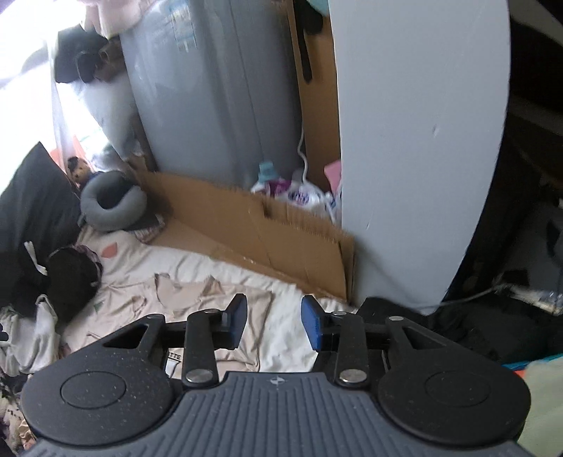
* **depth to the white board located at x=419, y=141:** 0.32 m.
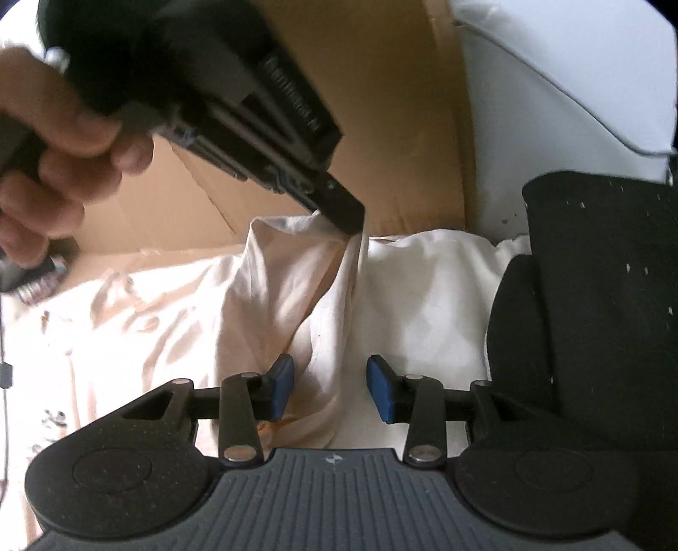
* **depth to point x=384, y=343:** 0.17 m.
